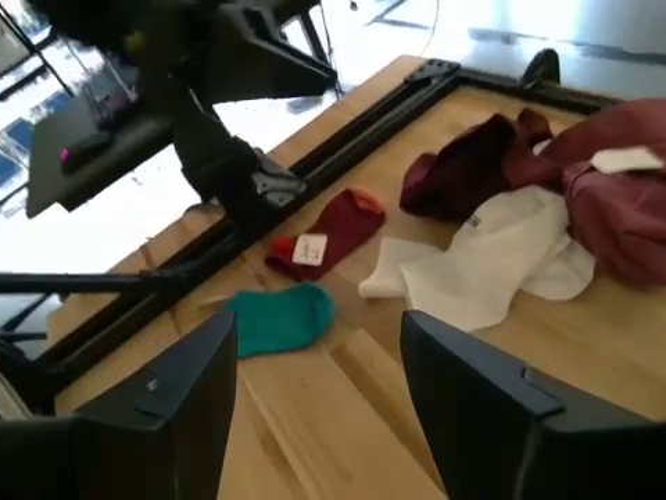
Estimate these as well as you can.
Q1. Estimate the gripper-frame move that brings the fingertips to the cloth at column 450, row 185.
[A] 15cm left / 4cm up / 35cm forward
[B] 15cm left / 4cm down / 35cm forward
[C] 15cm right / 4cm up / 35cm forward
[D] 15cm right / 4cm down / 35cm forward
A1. D

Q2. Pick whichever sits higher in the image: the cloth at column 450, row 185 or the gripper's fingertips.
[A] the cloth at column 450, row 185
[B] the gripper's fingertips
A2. A

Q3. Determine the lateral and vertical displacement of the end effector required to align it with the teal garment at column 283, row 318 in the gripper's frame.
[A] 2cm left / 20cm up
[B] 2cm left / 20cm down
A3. B

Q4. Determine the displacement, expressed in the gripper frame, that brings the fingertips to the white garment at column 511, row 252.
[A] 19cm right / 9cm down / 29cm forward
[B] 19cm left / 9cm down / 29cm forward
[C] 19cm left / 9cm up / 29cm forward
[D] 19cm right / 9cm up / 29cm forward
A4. A

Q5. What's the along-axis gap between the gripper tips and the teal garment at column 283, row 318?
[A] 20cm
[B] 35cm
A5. B

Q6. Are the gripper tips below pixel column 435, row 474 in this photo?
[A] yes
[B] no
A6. B

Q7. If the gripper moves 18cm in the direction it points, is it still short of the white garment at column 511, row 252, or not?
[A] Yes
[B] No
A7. A

